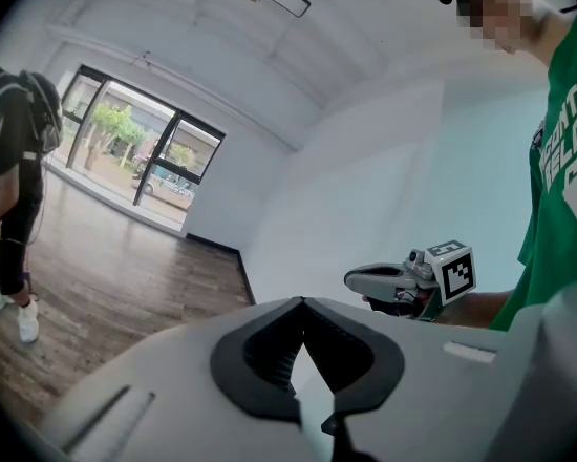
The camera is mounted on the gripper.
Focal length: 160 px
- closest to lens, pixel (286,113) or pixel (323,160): Pixel (323,160).
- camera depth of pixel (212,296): 4.9 feet.
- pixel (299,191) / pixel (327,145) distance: 2.1 feet.
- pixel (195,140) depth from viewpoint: 6.9 feet.
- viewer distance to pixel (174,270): 5.0 feet.
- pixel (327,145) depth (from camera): 5.3 feet.
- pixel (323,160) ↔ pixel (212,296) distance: 6.0 feet.
